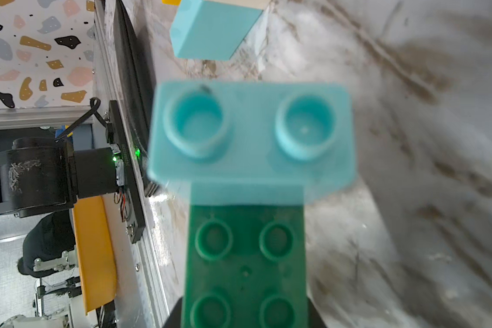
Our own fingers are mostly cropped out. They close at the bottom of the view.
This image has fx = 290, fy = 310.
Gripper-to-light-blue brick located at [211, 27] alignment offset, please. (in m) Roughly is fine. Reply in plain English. To line the gripper up with the light-blue brick located at [211, 27], it should move 0.02 m left and 0.07 m up.
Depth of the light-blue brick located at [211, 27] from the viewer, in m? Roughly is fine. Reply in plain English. The camera sees the light-blue brick located at [211, 27] at a depth of 0.13 m.
